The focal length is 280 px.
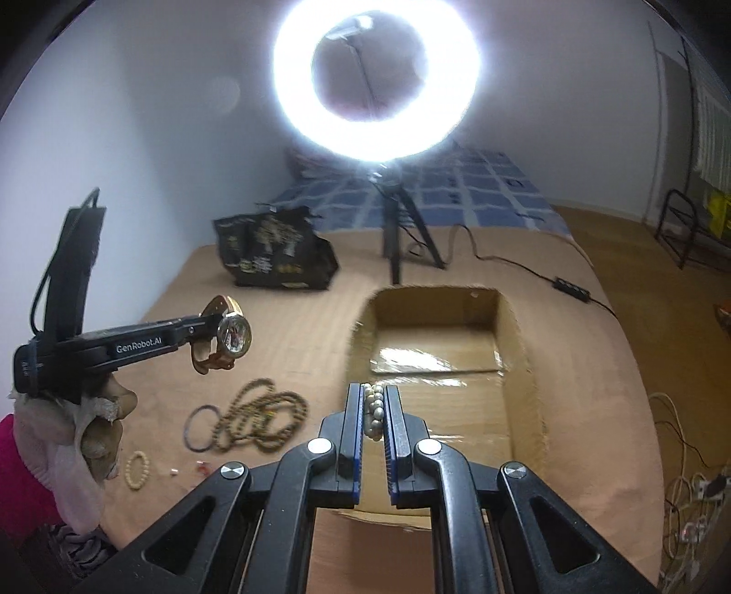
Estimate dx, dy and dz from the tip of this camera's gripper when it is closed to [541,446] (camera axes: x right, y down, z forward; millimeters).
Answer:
(138, 67, 48)

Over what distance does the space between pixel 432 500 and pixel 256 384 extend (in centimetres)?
33.2

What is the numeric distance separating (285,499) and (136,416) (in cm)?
46.7

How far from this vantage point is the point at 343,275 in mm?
498

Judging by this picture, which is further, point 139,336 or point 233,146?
point 233,146

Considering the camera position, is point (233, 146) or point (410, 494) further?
point (233, 146)

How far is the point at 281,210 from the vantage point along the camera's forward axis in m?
0.405

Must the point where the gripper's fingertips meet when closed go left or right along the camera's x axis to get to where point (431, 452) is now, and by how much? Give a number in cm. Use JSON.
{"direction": "right", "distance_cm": 1.7}

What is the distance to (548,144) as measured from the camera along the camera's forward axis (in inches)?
43.59

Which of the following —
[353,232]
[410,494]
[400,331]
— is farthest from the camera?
[353,232]

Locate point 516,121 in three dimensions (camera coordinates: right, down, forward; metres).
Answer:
(0.795, -1.053, 1.081)

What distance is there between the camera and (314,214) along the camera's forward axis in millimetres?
776

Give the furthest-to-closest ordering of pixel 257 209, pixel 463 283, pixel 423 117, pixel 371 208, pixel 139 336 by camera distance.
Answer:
pixel 257 209 > pixel 371 208 > pixel 463 283 > pixel 423 117 > pixel 139 336

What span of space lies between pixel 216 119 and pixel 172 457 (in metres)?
0.939

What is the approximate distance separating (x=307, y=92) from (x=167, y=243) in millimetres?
556

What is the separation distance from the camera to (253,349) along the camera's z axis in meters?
0.395

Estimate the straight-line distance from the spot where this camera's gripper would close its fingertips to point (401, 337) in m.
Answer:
0.233

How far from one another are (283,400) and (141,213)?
0.607 m

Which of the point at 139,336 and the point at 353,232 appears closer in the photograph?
the point at 139,336

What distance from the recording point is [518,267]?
442 millimetres

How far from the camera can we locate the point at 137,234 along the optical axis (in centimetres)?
49.1

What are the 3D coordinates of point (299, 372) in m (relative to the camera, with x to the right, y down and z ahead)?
(-0.088, 0.071, 0.352)

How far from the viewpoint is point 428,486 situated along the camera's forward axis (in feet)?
0.210

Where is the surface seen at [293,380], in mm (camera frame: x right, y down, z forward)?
(-94, 80, 342)

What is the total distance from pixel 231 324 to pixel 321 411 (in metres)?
0.169

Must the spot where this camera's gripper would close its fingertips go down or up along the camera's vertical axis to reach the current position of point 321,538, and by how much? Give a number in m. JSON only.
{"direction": "down", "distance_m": 0.170}

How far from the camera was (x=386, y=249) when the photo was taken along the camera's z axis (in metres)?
0.515
